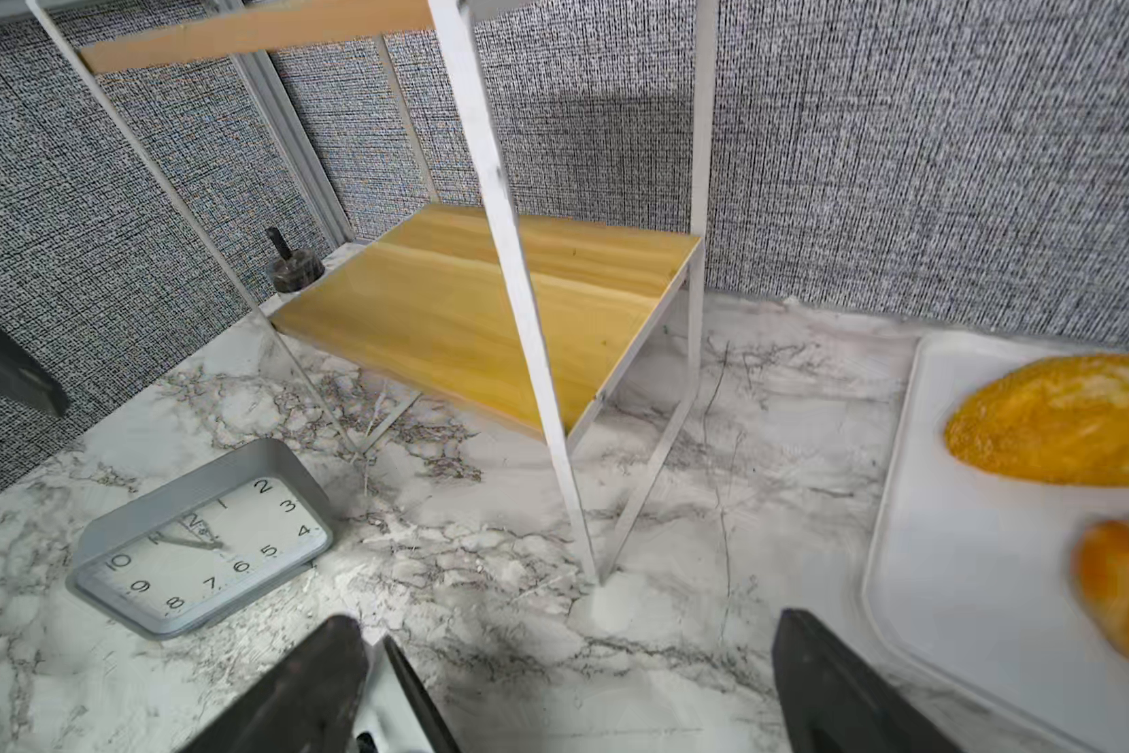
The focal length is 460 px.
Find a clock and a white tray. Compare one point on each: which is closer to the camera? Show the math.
Clock: at (173, 560), depth ≈ 34.7 cm
White tray: at (972, 609), depth ≈ 29.3 cm
Compare the depths: 29.3 < 34.7
Closer: white tray
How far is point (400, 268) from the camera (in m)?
0.393
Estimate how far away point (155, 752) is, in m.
0.321
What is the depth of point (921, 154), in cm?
41.4
